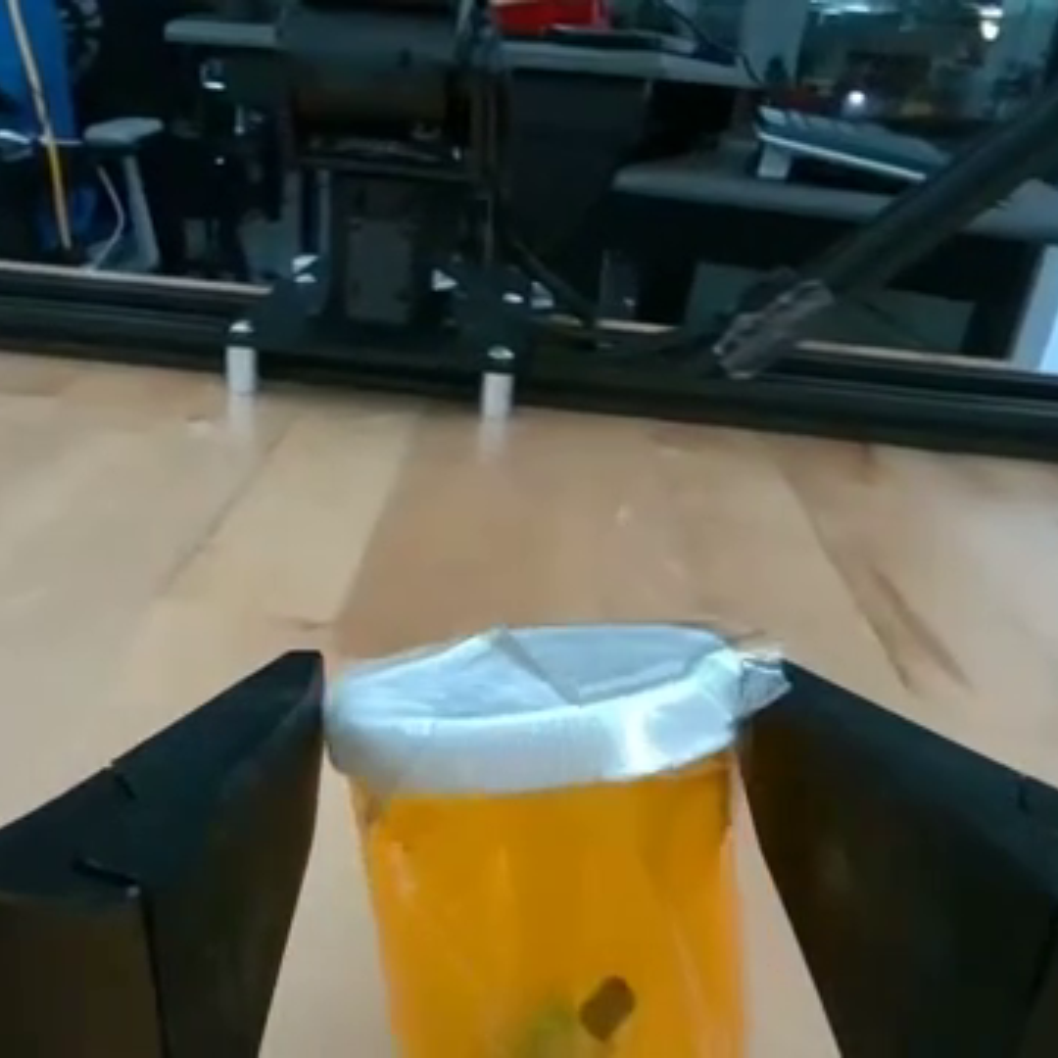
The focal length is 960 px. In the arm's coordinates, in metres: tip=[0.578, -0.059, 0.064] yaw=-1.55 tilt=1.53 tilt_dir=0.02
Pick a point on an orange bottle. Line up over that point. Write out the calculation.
Orange bottle: pixel (548, 880)
Spot straight below the gripper: (534, 704)
Gap right in the picture ≈ 0.001 m
Gap up in the picture ≈ -0.020 m
Picture right, in the arm's axes = (cos(yaw), sin(yaw)) = (cos(-1.55), sin(-1.55)) = (0.021, -1.000)
Picture up, in the arm's axes = (-sin(yaw), cos(yaw)) = (1.000, 0.021)
Move = gap right * picture right + gap up * picture up = 0.001 * (0.021, -1.000) + (-0.020) * (1.000, 0.021) = (-0.020, -0.001) m
New position = tip + move = (0.578, -0.059) + (-0.020, -0.001) = (0.558, -0.060) m
Distance to move = sqrt((-0.020)^2 + (-0.001)^2) = 0.02002 m
Lined up to begin with (within 0.02 m)? 0.02002 >= 0.02, so no
